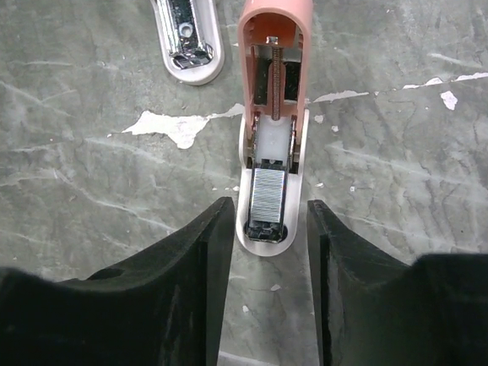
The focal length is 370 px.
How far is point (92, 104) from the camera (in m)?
0.176
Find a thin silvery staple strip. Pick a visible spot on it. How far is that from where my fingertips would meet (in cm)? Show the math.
Where the fingertips would meet: at (270, 207), depth ≈ 14.9 cm
Thin silvery staple strip: at (266, 193), depth ≈ 15.5 cm
Ahead = object depth − fingertip depth = 15.5 − 14.9 = 0.6 cm
Right of the fingertips ≈ -0.2 cm
Down from the fingertips ≈ -0.5 cm
Straight-line distance = √(ahead² + right² + down²) = √(0.6² + (-0.2)² + (-0.5)²) = 0.8 cm
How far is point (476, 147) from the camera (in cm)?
16.7
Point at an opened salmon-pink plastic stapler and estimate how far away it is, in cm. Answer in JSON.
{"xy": [274, 11], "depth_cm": 10.2}
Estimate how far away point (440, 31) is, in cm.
16.8
